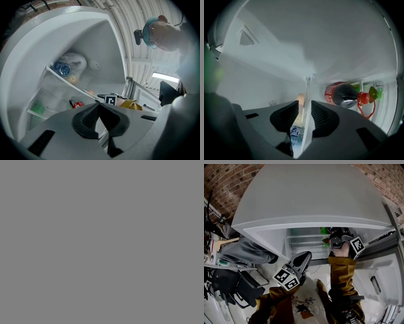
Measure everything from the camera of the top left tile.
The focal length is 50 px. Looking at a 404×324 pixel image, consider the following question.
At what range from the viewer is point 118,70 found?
27.9 centimetres

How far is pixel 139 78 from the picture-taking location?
2004 mm

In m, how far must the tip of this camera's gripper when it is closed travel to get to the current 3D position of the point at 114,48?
0.207

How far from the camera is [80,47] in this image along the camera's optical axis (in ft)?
0.786

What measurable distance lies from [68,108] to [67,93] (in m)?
0.172

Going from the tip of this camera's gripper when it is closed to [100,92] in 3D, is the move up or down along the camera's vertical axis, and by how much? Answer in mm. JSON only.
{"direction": "down", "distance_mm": 64}

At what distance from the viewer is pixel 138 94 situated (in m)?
0.273

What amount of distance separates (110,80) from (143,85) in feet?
9.977

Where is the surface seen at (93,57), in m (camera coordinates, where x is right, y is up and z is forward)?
(-0.040, 0.141, 0.276)

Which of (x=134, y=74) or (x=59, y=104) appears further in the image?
(x=134, y=74)

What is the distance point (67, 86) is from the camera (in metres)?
0.404

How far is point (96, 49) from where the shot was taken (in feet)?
0.701

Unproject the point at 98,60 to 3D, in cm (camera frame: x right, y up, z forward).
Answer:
(-0.9, 12.0, 28.2)

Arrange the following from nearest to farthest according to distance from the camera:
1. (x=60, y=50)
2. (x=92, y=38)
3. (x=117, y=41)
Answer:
(x=60, y=50) < (x=117, y=41) < (x=92, y=38)

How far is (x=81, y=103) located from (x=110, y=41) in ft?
1.484

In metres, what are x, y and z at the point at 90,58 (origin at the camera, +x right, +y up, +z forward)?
(-0.066, 0.147, 0.293)

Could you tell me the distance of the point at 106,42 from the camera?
166 mm

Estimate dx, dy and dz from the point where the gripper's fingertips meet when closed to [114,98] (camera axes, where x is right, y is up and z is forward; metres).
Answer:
(0.048, -0.015, 0.054)

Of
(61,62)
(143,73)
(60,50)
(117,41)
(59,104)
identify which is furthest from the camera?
(143,73)

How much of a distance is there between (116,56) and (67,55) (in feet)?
0.890

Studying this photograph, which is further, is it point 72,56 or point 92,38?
point 72,56

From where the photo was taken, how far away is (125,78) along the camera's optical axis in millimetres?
319

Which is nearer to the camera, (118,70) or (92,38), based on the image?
(92,38)

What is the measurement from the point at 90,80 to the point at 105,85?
231 mm

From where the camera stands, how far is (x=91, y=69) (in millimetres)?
410

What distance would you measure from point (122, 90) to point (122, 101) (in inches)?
6.72

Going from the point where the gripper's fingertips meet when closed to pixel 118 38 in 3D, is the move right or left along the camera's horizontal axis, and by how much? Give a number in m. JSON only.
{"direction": "right", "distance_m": 0.065}
